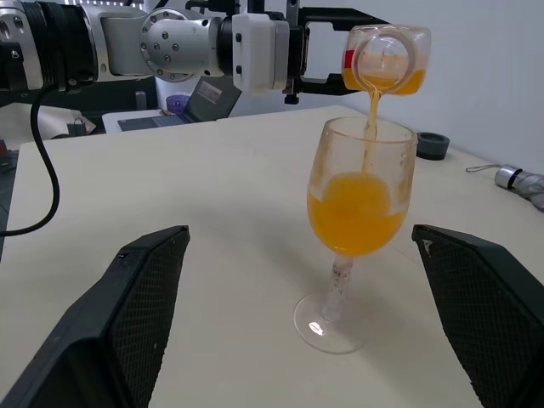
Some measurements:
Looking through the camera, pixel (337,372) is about 25cm away.
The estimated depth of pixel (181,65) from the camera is 27cm.
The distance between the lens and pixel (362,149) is 19cm.
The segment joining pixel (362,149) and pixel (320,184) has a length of 4cm.
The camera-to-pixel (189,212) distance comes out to 42cm.
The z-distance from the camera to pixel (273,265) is 35cm.
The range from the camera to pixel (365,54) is 21cm.
